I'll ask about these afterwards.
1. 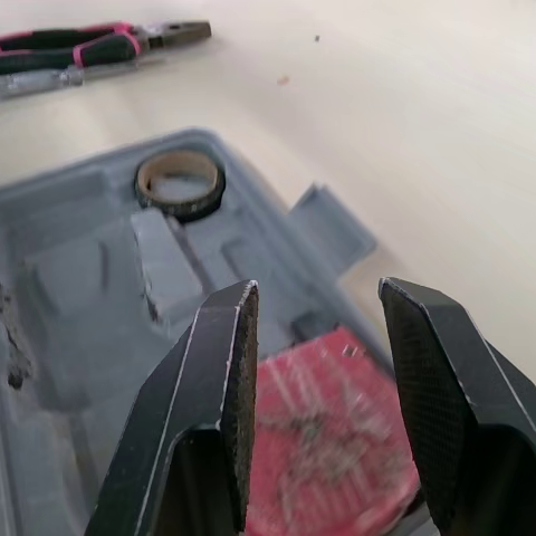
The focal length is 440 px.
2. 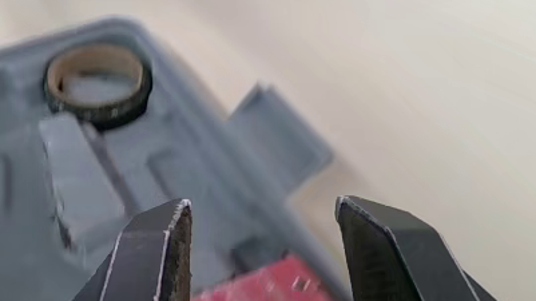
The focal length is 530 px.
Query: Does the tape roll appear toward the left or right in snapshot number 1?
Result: left
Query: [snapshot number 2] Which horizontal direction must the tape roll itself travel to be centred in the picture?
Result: right
